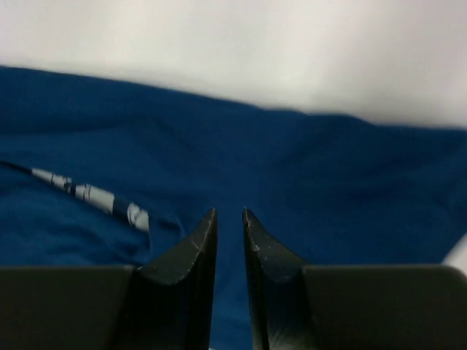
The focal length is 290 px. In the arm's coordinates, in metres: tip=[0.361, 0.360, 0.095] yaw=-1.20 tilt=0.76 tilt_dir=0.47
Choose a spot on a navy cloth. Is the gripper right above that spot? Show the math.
Navy cloth: pixel (349, 189)
Spot straight below the gripper: (239, 191)
Offset right in the picture ≈ 0.087 m
Offset up in the picture ≈ 0.000 m
Picture right, in the arm's axes = (cos(yaw), sin(yaw)) = (cos(-1.20), sin(-1.20)) = (0.362, -0.932)
Picture up, in the arm's axes = (-sin(yaw), cos(yaw)) = (0.932, 0.362)
Move = offset right × picture right + offset up × picture up = 0.087 × (0.362, -0.932) + 0.000 × (0.932, 0.362) = (0.031, -0.081) m
Target = tip + move = (0.361, 0.360) + (0.031, -0.081) = (0.392, 0.279) m
Length of the move = √(0.031² + (-0.081)²) = 0.087 m
Lined up (within 0.02 m)? 0.087 ≥ 0.02, so no
